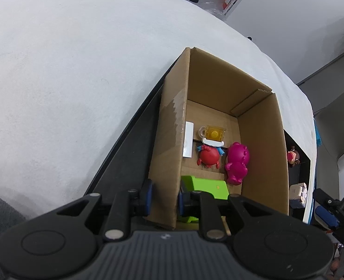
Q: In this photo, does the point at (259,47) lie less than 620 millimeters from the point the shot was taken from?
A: no
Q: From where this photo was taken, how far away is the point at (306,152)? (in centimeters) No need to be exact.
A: 40
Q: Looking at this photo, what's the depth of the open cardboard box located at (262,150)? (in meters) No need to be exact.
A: 0.23
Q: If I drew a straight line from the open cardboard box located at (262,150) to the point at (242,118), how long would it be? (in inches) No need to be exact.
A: 3
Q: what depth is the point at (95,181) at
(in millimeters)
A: 188
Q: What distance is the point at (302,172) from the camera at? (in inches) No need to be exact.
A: 14
